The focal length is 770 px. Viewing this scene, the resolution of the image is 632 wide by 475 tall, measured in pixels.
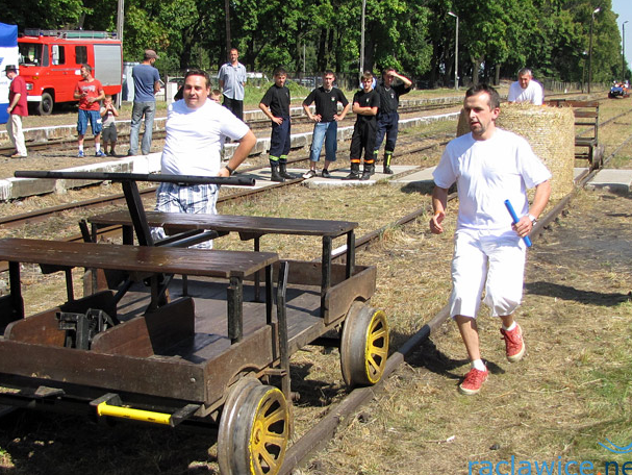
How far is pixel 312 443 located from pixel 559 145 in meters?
8.85

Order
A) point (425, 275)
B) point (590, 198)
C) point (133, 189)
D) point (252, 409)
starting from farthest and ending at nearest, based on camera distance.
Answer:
point (590, 198) > point (425, 275) > point (133, 189) > point (252, 409)

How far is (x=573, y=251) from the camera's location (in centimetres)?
879

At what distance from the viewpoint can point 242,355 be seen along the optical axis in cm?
348

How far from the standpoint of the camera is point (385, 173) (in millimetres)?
14694

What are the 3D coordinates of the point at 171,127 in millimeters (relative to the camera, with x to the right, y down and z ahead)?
(-1066, -809, 5676)

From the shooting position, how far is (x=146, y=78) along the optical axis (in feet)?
48.6

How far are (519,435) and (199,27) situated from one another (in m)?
69.7

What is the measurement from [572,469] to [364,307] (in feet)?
4.91

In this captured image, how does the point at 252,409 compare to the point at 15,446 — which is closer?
the point at 252,409

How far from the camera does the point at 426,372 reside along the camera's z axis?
5.17 metres

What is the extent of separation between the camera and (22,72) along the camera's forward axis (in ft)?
90.2

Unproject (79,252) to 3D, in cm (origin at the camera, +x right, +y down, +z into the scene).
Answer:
(-116, 7, 376)

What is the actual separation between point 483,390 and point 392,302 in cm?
189

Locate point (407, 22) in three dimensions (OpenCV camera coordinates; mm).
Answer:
(8524, -20006, 72066)

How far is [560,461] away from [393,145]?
36.4ft

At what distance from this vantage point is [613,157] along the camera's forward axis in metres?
18.2

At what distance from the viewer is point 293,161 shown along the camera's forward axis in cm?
1651

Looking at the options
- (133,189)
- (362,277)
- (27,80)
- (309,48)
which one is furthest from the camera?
(309,48)

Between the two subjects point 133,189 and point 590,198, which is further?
point 590,198

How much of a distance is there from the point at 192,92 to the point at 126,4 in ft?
146

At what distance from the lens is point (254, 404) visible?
3.38 metres

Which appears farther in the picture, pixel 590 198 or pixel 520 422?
pixel 590 198
